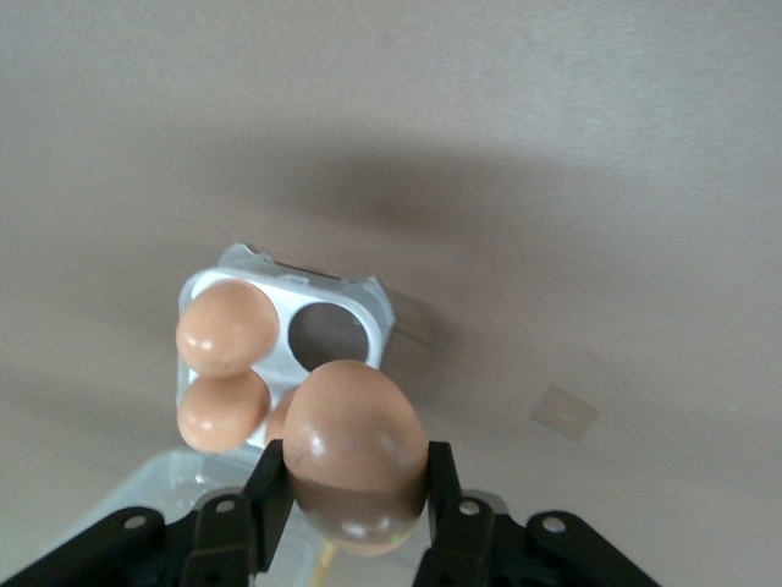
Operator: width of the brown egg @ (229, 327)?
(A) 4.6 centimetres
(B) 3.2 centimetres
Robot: A
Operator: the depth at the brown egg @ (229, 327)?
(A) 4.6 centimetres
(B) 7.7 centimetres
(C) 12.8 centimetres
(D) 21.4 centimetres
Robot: D
